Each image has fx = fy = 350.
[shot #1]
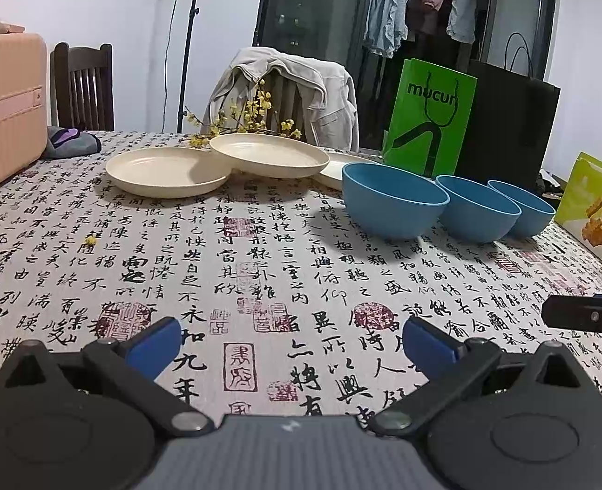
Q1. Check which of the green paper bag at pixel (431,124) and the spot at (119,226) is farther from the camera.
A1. That's the green paper bag at pixel (431,124).

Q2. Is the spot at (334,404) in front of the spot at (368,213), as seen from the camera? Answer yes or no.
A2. Yes.

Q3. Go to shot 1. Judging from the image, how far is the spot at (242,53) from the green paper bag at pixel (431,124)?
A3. Best guess: 890 millimetres.

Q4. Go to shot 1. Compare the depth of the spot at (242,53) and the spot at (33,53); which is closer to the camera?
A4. The spot at (33,53) is closer to the camera.

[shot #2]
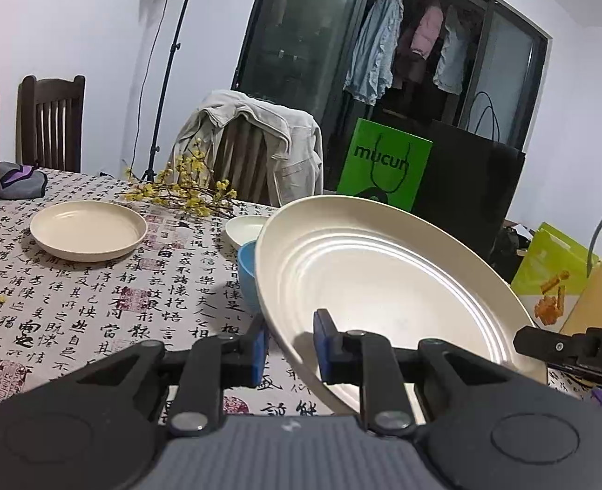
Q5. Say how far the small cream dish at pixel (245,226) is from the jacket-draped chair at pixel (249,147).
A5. I get 837 millimetres.

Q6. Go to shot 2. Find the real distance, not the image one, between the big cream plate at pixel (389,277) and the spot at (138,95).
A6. Around 1974 millimetres, point to point.

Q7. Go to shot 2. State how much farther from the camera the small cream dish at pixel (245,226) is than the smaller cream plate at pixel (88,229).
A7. About 174 millimetres.

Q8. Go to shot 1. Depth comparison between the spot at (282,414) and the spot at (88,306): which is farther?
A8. The spot at (88,306), I'd say.

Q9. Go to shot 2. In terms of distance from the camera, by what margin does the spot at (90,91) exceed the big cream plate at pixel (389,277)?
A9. Roughly 959 millimetres.

